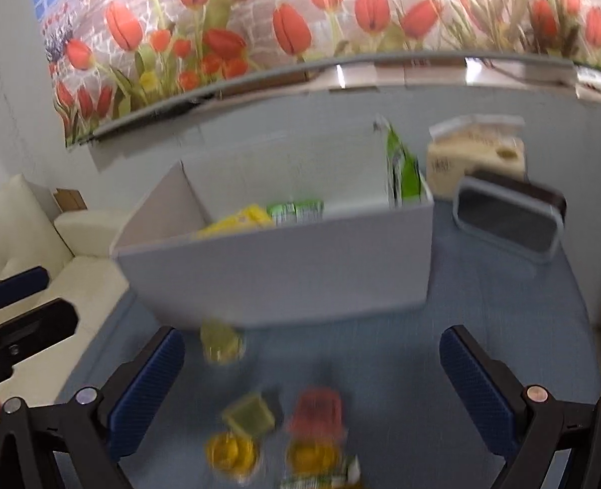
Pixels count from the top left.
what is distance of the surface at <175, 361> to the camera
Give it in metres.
Roughly 0.095m.
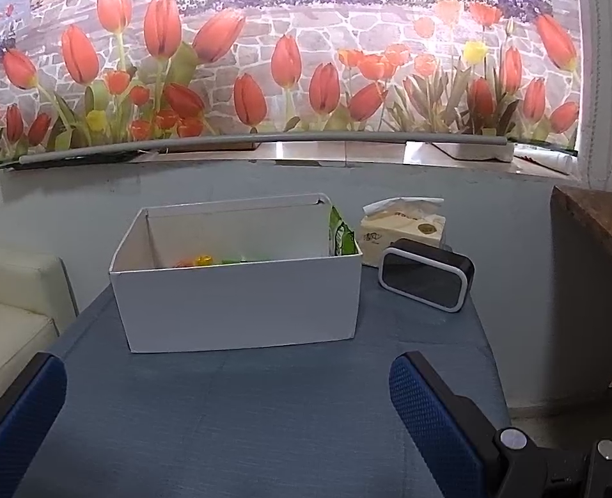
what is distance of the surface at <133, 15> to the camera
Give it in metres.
Roughly 0.610m.
